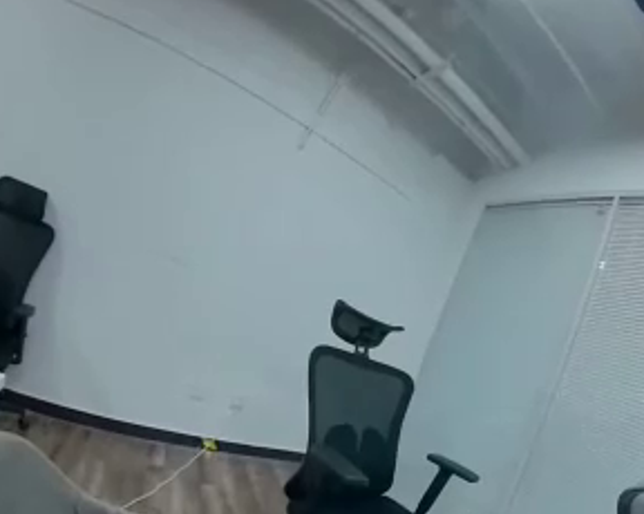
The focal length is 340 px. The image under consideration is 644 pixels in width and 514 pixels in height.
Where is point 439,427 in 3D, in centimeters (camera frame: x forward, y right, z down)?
(190.9, 70.4, 110.2)

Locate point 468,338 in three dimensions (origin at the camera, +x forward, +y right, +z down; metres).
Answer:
(2.047, 0.943, 0.520)

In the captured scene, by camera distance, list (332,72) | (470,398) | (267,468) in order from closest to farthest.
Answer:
(470,398) < (267,468) < (332,72)

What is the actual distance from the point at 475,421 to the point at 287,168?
6.486 ft

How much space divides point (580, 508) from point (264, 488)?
1.765m

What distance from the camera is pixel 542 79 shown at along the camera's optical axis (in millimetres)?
2098

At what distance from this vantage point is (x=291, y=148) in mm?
2351

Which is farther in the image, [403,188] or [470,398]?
[403,188]

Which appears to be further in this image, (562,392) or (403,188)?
(403,188)

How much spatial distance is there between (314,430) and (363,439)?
22.4 centimetres

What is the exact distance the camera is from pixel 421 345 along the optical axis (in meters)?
2.486

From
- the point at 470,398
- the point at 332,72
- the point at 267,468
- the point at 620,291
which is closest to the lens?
the point at 620,291

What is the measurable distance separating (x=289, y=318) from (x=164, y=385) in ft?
2.908

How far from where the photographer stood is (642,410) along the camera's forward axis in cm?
84.1

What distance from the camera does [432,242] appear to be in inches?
103.14

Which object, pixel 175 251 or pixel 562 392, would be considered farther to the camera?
pixel 175 251

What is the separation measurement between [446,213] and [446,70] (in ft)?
3.565

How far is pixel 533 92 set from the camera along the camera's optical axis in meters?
2.239

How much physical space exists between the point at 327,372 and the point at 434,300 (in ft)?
5.100

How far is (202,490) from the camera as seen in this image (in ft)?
5.338

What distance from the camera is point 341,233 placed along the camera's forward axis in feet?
7.973

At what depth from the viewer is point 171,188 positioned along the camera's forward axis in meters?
2.129

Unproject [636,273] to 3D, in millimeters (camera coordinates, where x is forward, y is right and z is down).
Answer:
(1166, 1462, -17)
